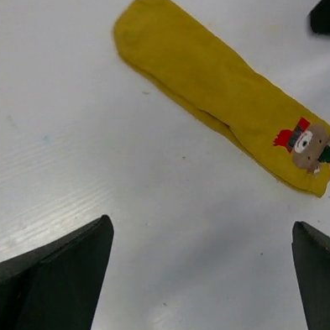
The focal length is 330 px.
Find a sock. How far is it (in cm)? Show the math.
Pixel: (224, 98)
Edges: (206, 125), (250, 68)
Size in the image = sqrt((250 - 206)^2 + (125 - 68)^2) = 72 px
Actual size: about 8.0 cm
Depth = focal length * actual size / size in the image = 330 * 8.0 / 72 = 36.7 cm
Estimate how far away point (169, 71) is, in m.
0.332
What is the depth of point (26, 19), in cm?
31.2
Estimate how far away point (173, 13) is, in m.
0.339
